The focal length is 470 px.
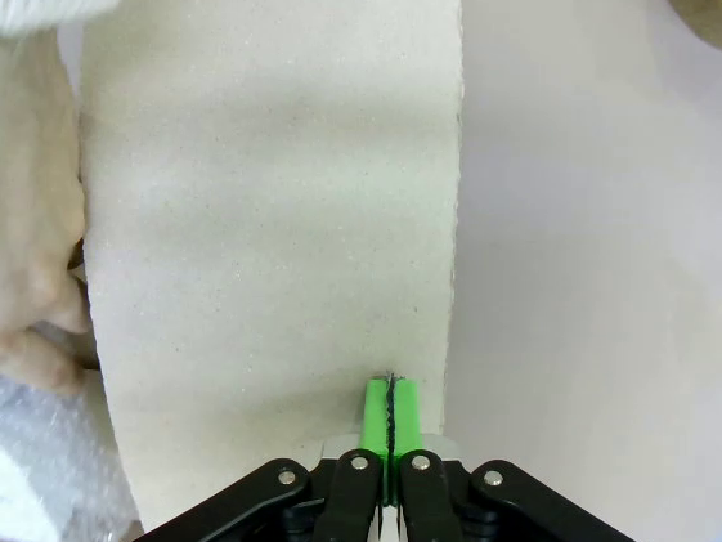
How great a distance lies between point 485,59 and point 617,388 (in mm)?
214

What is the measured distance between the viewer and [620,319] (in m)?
0.252

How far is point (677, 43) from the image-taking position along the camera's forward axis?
0.709 ft

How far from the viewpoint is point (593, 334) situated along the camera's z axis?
0.253 meters

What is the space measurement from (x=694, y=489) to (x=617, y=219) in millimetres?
259

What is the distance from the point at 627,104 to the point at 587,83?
0.029 meters

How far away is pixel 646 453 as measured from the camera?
277 mm

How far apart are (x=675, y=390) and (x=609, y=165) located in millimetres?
167

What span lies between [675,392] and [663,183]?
0.478 feet

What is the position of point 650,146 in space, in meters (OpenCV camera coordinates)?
(0.169, -0.074, 0.230)

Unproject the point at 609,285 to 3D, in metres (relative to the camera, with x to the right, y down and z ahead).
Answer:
(0.146, 0.008, 0.247)

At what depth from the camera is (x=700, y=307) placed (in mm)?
254

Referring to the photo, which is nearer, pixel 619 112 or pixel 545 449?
pixel 619 112

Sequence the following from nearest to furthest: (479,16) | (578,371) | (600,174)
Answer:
(479,16) < (600,174) < (578,371)

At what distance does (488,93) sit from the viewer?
22.2cm

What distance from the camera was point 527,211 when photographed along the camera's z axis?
236 mm

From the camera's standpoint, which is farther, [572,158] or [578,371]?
[578,371]

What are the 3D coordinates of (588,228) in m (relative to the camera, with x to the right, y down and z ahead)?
(0.127, -0.024, 0.239)

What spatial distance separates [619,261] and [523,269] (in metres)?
0.064

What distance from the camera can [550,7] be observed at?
21.2 cm

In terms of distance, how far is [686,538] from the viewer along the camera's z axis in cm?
30.5

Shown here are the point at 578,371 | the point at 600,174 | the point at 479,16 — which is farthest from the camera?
the point at 578,371

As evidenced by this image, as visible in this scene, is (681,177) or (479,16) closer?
(479,16)
